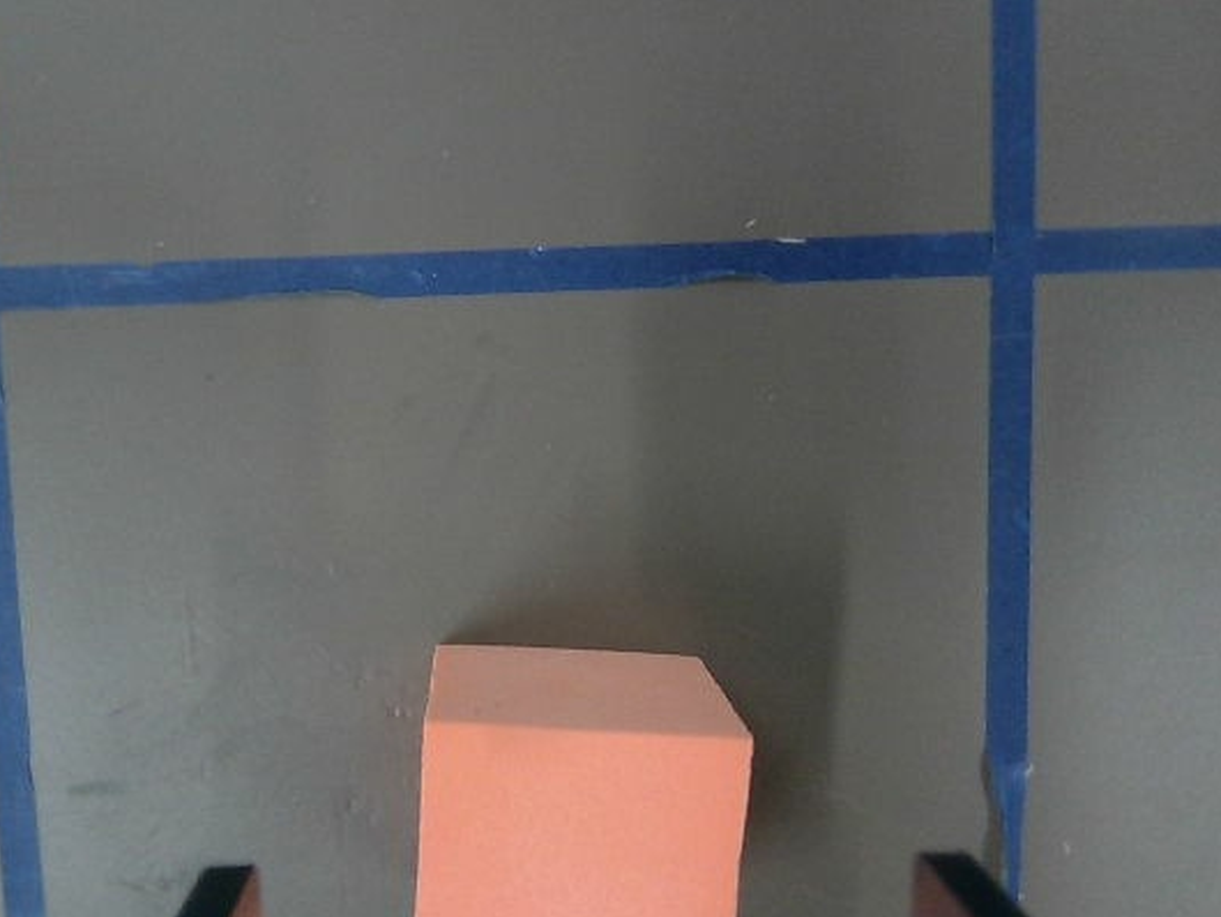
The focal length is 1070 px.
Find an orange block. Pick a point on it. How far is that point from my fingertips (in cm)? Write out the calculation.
Where the fingertips would meet: pixel (579, 884), depth ~ 16.0 cm
Orange block: pixel (584, 772), depth ~ 19.1 cm
Forward = object depth - fingertip depth = 19.1 - 16.0 = 3.1 cm
Right of the fingertips ~ 0.3 cm
Down from the fingertips ~ -0.9 cm
Distance = sqrt(forward**2 + right**2 + down**2) = sqrt(3.1**2 + 0.3**2 + (-0.9)**2) = 3.2 cm
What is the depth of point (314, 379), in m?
0.244
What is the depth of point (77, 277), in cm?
24.2
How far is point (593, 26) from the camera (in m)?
0.234
